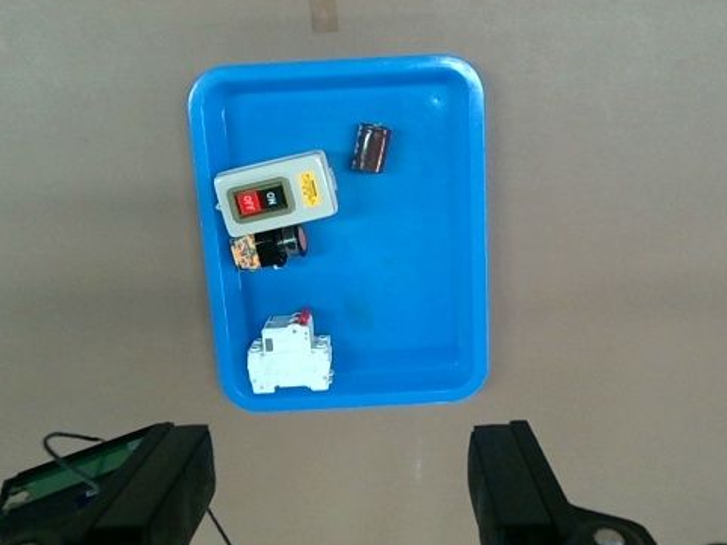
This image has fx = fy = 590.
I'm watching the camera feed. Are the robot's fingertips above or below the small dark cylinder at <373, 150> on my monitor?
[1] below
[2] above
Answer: 1
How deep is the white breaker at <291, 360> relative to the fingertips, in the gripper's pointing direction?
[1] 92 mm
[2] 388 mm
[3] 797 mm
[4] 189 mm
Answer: 2
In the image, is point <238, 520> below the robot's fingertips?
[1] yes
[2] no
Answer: 1
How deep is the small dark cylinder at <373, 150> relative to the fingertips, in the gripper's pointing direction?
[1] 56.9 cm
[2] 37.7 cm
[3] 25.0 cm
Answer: 2
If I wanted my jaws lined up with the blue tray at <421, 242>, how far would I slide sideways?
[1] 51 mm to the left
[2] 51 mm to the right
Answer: 2
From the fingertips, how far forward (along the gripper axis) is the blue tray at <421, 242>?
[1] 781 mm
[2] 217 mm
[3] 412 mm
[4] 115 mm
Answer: 3
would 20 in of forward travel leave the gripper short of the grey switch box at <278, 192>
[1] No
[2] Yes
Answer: 1
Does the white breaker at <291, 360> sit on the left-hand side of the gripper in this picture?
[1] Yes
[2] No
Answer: 1
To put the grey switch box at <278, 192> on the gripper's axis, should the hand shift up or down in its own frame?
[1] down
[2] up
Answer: 2
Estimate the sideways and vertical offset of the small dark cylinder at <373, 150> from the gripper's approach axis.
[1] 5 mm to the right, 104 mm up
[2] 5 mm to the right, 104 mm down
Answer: 1
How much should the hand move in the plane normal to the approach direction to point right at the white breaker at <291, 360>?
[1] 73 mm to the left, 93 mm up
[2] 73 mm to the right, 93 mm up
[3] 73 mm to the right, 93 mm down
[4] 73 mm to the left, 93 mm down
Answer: 4
